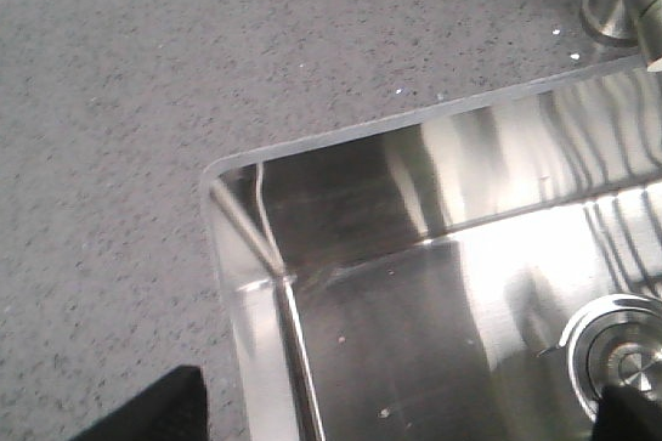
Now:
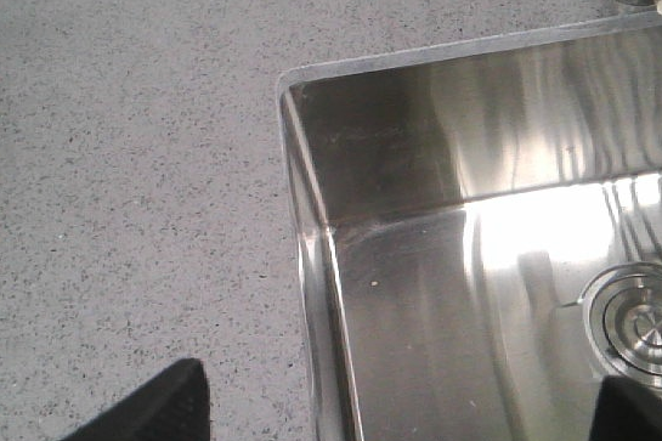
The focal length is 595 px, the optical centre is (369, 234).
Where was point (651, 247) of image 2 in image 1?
[638, 274]
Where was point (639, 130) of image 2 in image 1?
[622, 151]
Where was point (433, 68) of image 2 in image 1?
[385, 136]
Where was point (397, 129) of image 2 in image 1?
[351, 191]
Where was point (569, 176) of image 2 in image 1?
[550, 199]
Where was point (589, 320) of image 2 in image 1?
[573, 364]
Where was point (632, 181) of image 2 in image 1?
[614, 198]
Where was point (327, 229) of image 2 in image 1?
[284, 278]
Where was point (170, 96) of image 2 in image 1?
[74, 210]
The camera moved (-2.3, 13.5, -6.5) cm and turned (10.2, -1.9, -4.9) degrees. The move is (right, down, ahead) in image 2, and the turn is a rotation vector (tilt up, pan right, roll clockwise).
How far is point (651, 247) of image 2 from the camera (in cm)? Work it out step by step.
In image 1: (638, 274)
Lens distortion: small
With the camera's turn undone = (638, 274) rotated by (-10.2, 1.9, 4.9) degrees = (662, 409)
Disparity in y = 409 - 247 = 162 px
Pixels from centre = 409 - 234 = 175 px
Depth = (focal length × move down - pixels from centre × move ahead) / disparity = (595 × 13.5 - 175 × (-6.5)) / 162 = (8032.5 - (-1137.5)) / 162 = 9170 / 162 = 56.6 cm
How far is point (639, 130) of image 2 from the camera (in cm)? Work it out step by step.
In image 1: (622, 151)
Lens distortion: small
With the camera's turn undone = (622, 151) rotated by (-10.2, 1.9, 4.9) degrees = (646, 280)
Disparity in y = 280 - 130 = 150 px
Pixels from centre = 280 - 234 = 46 px
Depth = (focal length × move down - pixels from centre × move ahead) / disparity = (595 × 13.5 - 46 × (-6.5)) / 150 = (8032.5 - (-299)) / 150 = 8331.5 / 150 = 55.5 cm
